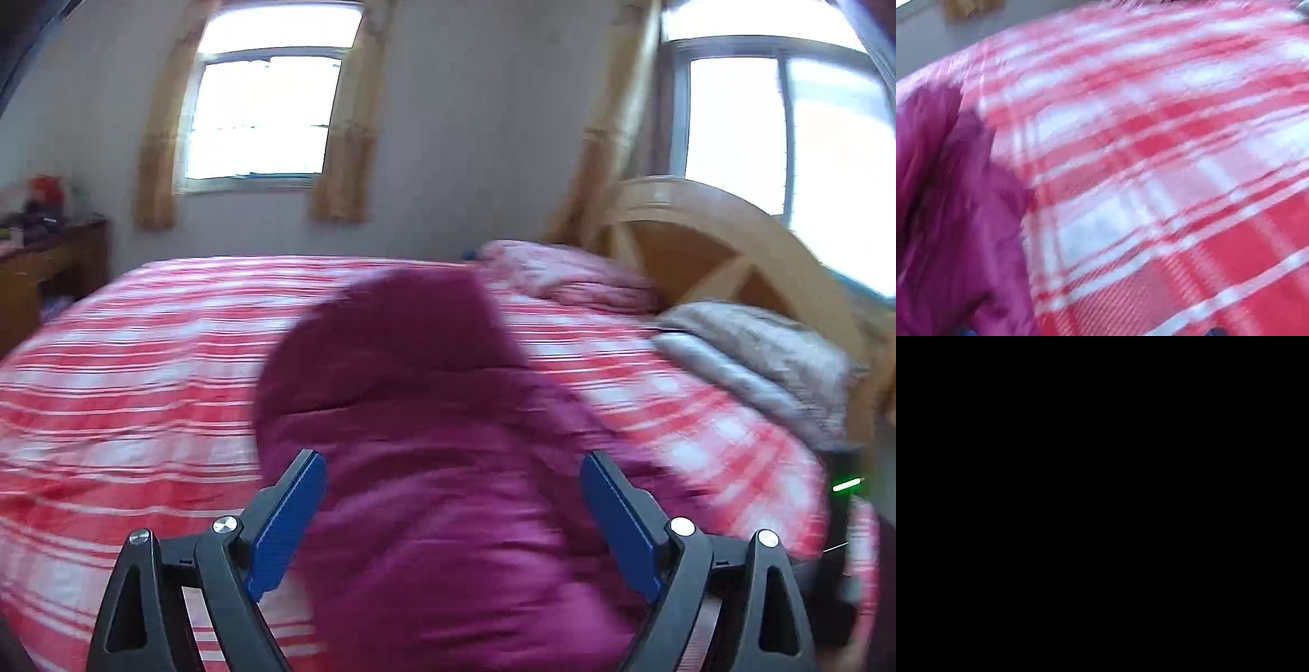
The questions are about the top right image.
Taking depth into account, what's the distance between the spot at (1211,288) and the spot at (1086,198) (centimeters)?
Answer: 10.8 cm
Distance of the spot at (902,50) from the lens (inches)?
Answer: 71.9 in
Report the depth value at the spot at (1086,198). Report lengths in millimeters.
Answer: 230 mm
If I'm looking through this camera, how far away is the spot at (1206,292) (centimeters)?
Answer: 14.6 cm
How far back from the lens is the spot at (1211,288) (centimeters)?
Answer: 14.7 cm
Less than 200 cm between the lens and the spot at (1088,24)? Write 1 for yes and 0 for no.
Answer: 1
